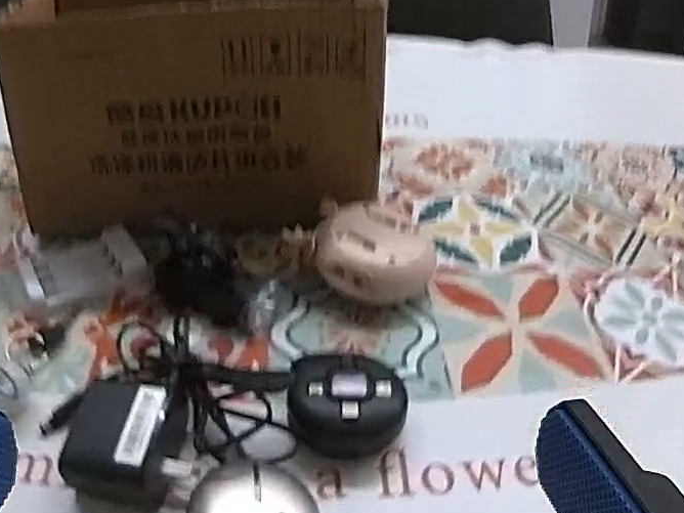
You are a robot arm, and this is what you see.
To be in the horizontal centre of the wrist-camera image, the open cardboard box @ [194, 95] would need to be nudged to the right.
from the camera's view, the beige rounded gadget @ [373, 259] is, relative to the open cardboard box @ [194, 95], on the right.
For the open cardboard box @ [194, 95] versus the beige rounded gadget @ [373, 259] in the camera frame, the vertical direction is up.
